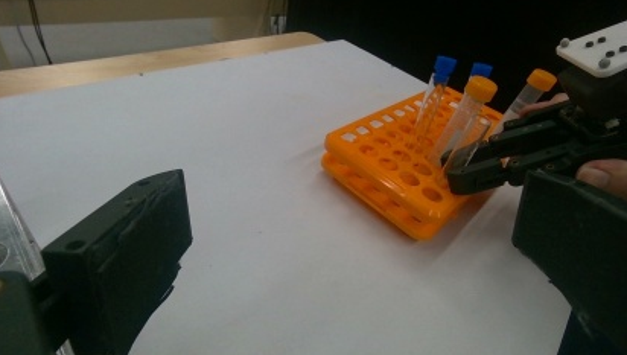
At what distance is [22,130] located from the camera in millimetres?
302

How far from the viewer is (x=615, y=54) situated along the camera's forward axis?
0.688ft

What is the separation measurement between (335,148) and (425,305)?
0.146m

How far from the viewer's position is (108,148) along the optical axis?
30.6 cm

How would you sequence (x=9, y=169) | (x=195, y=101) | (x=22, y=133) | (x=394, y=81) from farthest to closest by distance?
(x=394, y=81) → (x=195, y=101) → (x=22, y=133) → (x=9, y=169)

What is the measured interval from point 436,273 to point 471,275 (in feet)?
0.105

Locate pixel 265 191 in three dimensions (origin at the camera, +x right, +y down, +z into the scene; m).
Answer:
(-0.044, 0.012, 0.303)

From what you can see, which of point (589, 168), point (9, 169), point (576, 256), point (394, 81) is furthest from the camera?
point (394, 81)

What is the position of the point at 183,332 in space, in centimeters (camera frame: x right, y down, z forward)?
(-7.8, 9.4, 19.9)

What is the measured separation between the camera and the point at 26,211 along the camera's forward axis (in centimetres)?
24.0

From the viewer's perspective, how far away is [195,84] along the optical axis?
0.421m

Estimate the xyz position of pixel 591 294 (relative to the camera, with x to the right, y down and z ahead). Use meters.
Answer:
(0.061, 0.026, 0.071)

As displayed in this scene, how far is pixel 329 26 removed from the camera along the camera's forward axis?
4.777 ft

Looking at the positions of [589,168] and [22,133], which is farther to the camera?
[22,133]

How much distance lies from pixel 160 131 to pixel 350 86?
0.936ft

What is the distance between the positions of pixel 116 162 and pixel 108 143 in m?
0.029

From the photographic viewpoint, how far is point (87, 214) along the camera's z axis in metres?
0.248

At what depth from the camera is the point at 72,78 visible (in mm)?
415

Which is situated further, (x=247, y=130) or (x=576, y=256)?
(x=247, y=130)

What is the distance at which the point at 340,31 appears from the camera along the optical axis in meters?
1.462

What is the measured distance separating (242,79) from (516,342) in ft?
1.357

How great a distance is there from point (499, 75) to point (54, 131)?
3.699 feet
